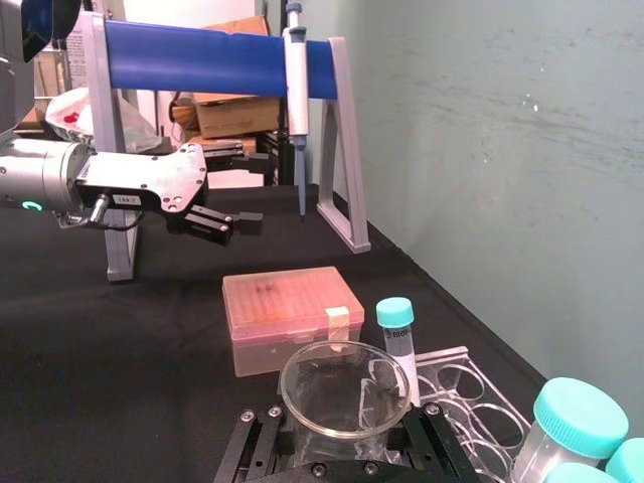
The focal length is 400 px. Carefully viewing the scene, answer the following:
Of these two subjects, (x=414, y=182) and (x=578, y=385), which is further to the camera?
(x=414, y=182)

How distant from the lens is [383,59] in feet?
3.492

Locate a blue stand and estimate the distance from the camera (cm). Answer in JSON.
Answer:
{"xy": [211, 61], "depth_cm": 45.0}

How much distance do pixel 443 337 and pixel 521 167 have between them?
42.3cm

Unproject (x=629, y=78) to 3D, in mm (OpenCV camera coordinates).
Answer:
(404, -214, 514)

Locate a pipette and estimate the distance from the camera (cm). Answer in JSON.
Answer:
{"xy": [296, 100], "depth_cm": 47.6}

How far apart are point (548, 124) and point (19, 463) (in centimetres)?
75.3

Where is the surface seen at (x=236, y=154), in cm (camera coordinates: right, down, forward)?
(-7.6, -8.0, 36.1)

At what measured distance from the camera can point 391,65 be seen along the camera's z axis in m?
1.030

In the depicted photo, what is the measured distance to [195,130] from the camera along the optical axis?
2.130 meters

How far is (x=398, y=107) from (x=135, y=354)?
0.884m

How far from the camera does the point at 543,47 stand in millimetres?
624

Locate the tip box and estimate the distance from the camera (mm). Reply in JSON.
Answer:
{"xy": [287, 307], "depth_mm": 353}

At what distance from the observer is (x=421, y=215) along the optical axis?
98.1 centimetres

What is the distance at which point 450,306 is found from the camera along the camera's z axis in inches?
18.26

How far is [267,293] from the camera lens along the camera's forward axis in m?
0.368

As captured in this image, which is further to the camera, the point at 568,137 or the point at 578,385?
the point at 568,137

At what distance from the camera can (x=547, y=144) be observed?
2.080ft

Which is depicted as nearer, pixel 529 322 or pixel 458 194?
pixel 529 322

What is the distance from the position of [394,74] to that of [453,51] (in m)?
0.229
